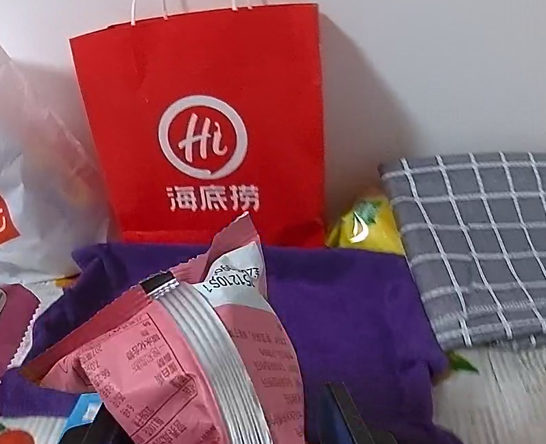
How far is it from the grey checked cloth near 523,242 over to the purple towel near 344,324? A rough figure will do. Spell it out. Nine inches.
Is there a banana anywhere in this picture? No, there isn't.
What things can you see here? Pink packet, red paper bag, purple cloth, grey checked cloth, white plastic bag, yellow packet.
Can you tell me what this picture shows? A pink snack packet is held up close to the camera in front of a purple cloth, with a red paper bag, a white plastic bag, a yellow packet and a grey checked cloth around it.
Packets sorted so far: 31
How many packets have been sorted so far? 31 packets
